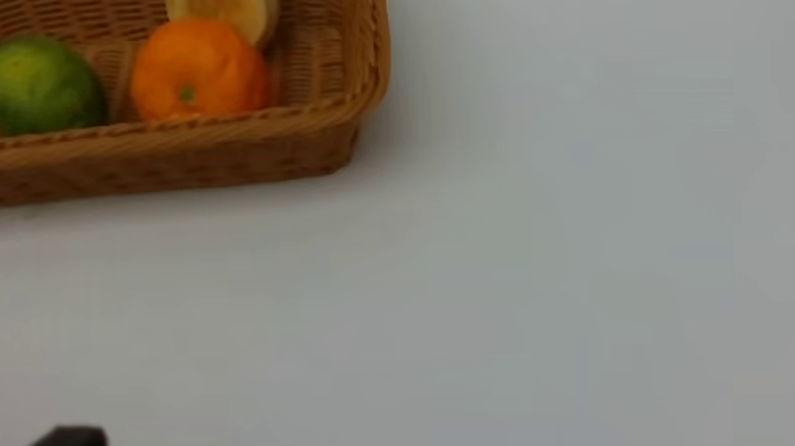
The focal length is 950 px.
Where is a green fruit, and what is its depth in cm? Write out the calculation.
Location: (37, 87)
Endpoints: (33, 37), (46, 131)
Size in the image = √((46 - 33)² + (131 - 37)²) = 95 px
Physical size ≈ 5.3 cm
Depth = focal length × physical size / size in the image = 950 × 5.3 / 95 = 53.0 cm
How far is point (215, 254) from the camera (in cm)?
50.3
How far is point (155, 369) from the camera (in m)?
0.455
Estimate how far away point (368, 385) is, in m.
0.437
